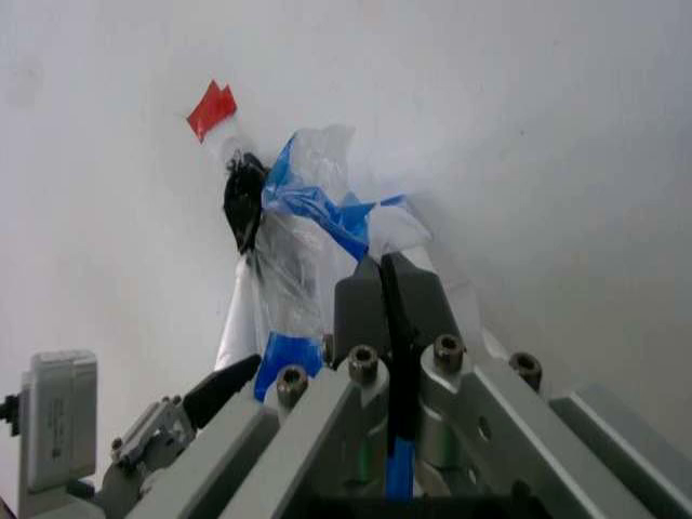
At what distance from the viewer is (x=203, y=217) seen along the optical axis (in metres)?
0.413

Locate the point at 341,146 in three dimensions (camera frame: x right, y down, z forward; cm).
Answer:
(-0.1, -8.6, 34.9)

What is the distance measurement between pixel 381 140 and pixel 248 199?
0.140 m

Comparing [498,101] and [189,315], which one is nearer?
[498,101]

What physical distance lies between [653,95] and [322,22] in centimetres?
28.1

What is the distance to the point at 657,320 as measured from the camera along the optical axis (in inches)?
12.48

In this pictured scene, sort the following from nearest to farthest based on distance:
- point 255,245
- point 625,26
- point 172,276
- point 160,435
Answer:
1. point 160,435
2. point 625,26
3. point 255,245
4. point 172,276

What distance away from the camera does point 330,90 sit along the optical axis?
34.1 centimetres

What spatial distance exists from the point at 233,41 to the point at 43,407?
0.975 ft

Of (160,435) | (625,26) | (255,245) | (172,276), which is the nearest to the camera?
(160,435)

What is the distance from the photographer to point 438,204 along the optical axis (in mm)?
342

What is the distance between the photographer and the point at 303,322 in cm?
36.6

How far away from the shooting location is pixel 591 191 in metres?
0.306

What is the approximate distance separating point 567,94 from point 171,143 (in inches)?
15.74

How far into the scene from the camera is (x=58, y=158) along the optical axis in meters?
0.446

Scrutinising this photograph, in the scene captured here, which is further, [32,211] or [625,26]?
[32,211]

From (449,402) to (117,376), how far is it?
1.890 ft

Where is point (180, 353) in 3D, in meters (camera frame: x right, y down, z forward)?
(-0.221, 0.093, 0.475)

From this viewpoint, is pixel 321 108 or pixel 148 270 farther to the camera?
pixel 148 270

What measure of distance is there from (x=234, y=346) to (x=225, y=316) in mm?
69

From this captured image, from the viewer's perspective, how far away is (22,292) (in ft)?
1.724

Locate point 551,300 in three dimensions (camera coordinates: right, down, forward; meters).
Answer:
(0.203, 0.028, 0.336)

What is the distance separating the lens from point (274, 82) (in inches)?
13.88
